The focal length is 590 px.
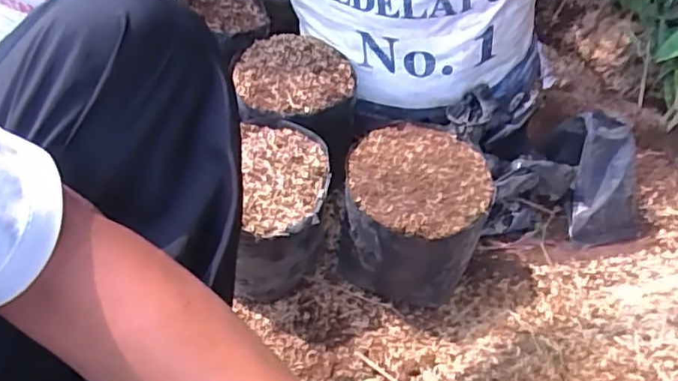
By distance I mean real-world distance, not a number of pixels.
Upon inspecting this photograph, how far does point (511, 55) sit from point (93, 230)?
68.4 centimetres

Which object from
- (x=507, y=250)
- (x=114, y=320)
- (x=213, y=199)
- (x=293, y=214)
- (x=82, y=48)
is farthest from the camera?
(x=507, y=250)

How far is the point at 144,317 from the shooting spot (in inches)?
12.37

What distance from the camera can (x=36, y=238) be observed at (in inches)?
11.28

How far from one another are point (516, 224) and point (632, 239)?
165 mm

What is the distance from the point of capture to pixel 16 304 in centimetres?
31.6

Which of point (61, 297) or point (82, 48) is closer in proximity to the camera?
point (61, 297)

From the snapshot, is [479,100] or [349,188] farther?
[479,100]

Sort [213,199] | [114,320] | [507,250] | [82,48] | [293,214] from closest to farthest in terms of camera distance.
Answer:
1. [114,320]
2. [82,48]
3. [213,199]
4. [293,214]
5. [507,250]

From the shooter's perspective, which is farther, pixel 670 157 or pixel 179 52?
pixel 670 157

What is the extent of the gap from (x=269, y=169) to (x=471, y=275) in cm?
29.7

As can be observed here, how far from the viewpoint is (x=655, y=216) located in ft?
2.748

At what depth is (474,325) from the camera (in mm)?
707

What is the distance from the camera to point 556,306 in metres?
0.695

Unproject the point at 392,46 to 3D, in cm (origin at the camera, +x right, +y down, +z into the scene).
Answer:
(7.1, -19.3, 78.5)

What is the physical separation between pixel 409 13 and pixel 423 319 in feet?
1.268

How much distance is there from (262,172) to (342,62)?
20.7 cm

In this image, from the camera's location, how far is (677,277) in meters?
0.732

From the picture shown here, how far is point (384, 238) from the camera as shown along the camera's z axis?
64.2 centimetres

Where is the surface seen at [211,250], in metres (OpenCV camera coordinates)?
(-0.089, 0.042, 0.414)

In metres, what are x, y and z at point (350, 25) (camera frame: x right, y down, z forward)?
(0.015, -0.223, 0.796)

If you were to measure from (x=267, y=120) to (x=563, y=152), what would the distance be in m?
0.409

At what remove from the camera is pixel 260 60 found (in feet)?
2.619
